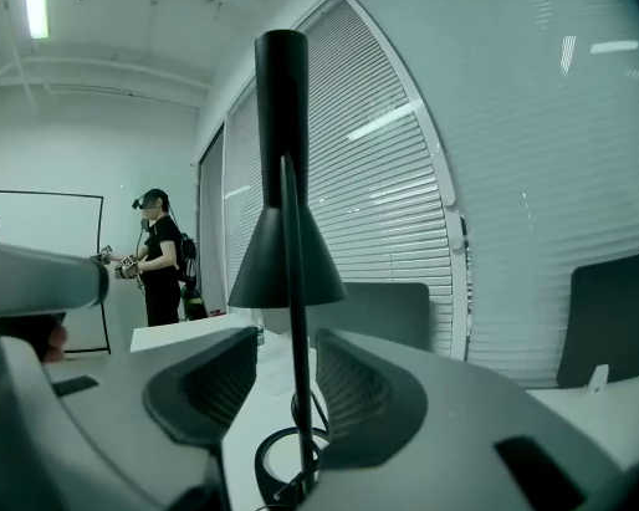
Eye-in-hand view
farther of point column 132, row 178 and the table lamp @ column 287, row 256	point column 132, row 178
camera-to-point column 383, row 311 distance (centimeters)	47
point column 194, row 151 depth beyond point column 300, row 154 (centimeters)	165
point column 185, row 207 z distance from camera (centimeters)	173
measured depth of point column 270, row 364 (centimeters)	52
